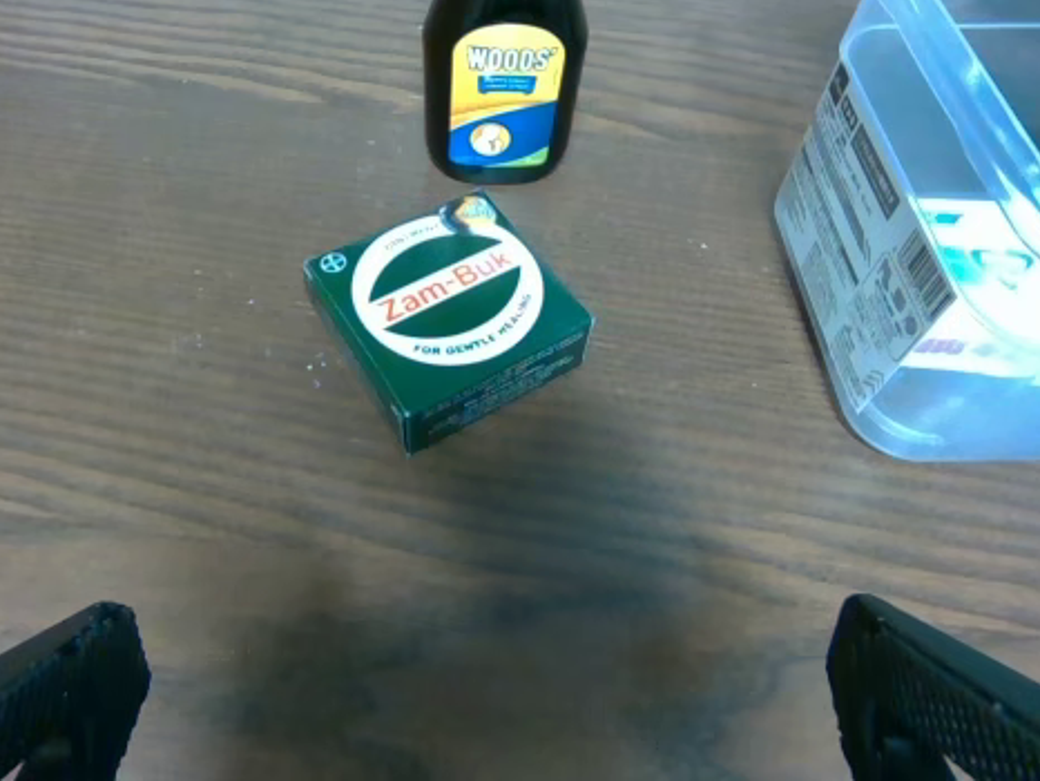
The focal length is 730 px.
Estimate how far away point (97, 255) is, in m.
0.249
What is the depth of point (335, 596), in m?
0.193
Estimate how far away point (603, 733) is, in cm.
17.7
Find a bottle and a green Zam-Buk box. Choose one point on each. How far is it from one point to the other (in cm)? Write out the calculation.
Bottle: at (505, 25), depth ≈ 21.9 cm
Green Zam-Buk box: at (460, 324), depth ≈ 20.9 cm
Difference across the image ≈ 9.3 cm
Depth difference = 21.9 − 20.9 = 1.0 cm
Distance = √(difference across the image² + depth difference²) = √(9.3² + 1.0²) = 9.4 cm
